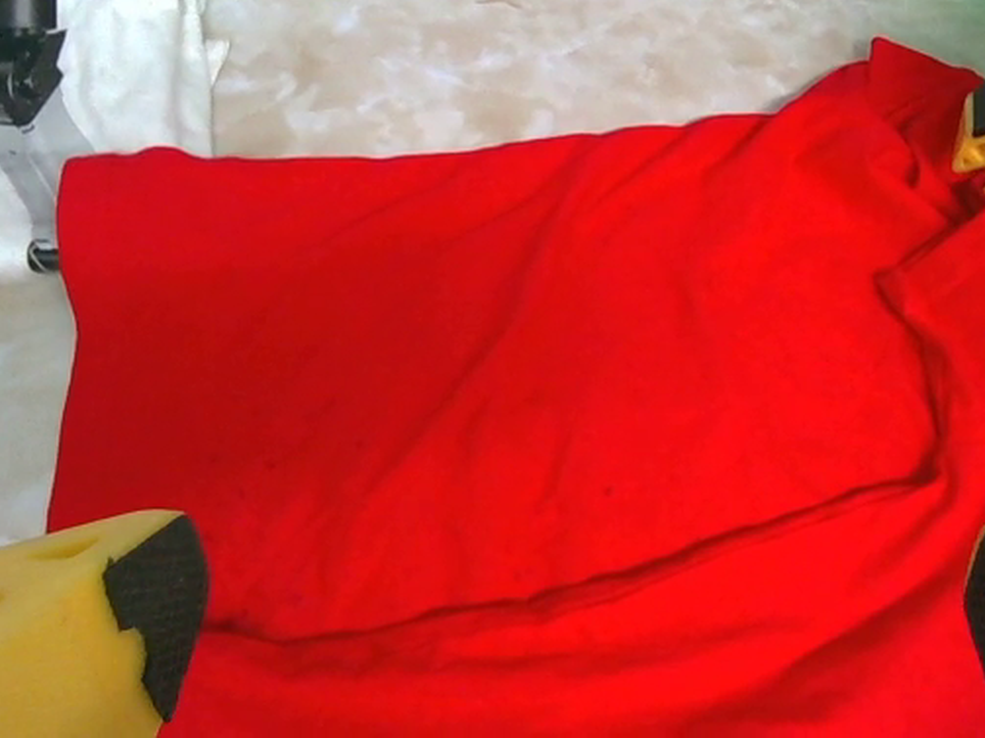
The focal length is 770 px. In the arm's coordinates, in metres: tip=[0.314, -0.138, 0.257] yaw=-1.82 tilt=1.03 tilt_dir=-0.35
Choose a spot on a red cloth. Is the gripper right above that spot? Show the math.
Red cloth: pixel (627, 433)
Spot straight below the gripper: (478, 695)
Error right in the picture ≈ 0.059 m
Error up in the picture ≈ 0.107 m
Picture right, in the arm's axes = (cos(yaw), sin(yaw)) = (cos(-1.82), sin(-1.82)) = (-0.247, -0.969)
Picture up, in the arm's axes = (-sin(yaw), cos(yaw)) = (0.969, -0.247)
Move = error right · picture right + error up · picture up = 0.059 · (-0.247, -0.969) + 0.107 · (0.969, -0.247) = (0.089, -0.084) m
New position = tip + move = (0.314, -0.138) + (0.089, -0.084) = (0.403, -0.222) m
Length of the move = √(0.089² + (-0.084)²) = 0.122 m
Lined up (within 0.02 m)? 0.122 ≥ 0.02, so no
